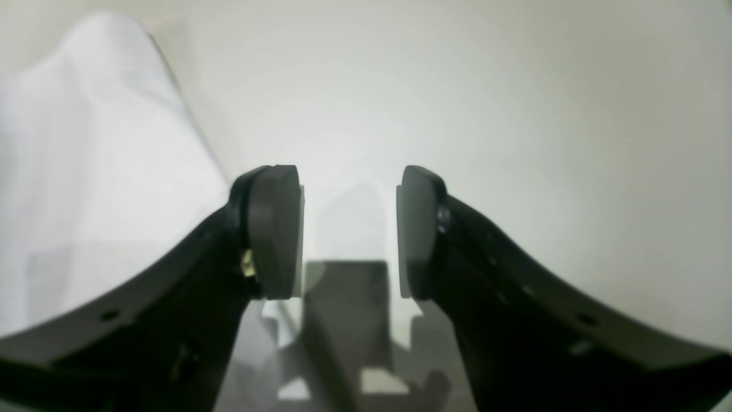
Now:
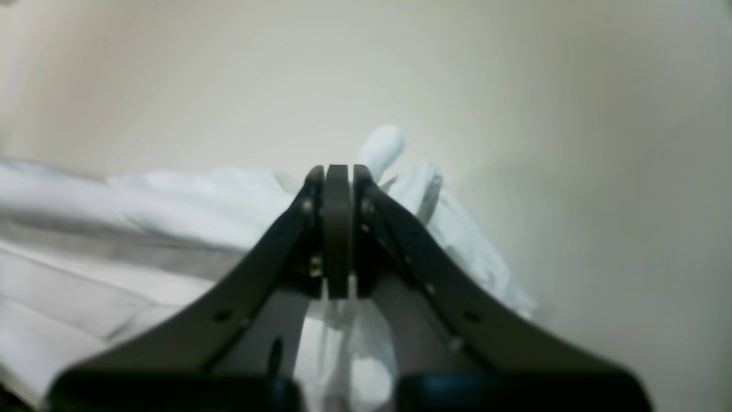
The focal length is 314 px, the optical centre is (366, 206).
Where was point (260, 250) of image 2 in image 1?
on the gripper
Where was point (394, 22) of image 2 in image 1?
[225, 133]
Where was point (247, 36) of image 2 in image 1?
out of view
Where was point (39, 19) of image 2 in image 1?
out of view
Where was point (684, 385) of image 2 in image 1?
out of view
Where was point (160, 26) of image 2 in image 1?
out of view
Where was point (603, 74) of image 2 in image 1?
[648, 235]
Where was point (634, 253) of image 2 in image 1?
out of view
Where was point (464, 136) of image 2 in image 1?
out of view
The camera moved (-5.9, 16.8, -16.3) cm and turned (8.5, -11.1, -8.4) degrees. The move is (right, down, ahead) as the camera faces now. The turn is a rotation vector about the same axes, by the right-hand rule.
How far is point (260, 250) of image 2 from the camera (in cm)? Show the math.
Match in image 1: it moves with the camera, so can't triangulate
Depth ≈ 7.8 cm
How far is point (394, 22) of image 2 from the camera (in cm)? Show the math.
Match in image 1: (225, 133)
Lens distortion: small
Without the rotation = (225, 133) rotated by (-8.5, 11.1, 8.4) degrees = (303, 170)
Shift in y = 170 - 22 = 148 px
Pixels from centre = 170 - 206 = -36 px
Depth = (focal length × move down - pixels from centre × move ahead) / shift = (314 × 16.8 - (-36) × (-16.3)) / 148 = (5275.2 - 586.8) / 148 = 4688.4 / 148 = 31.7 cm
